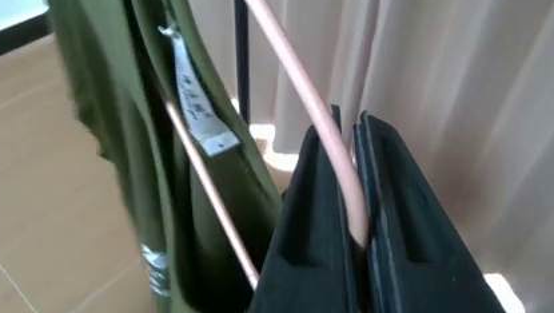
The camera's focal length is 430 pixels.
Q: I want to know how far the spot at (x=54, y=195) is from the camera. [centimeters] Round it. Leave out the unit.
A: 131
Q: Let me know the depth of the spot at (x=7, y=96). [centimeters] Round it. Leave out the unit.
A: 154
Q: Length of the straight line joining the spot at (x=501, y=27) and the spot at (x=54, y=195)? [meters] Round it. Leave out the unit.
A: 1.23
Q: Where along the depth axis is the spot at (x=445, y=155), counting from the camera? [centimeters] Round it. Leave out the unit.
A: 84
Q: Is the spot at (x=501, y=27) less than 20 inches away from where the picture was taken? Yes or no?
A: No
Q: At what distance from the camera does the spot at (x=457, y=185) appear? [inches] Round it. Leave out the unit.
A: 34
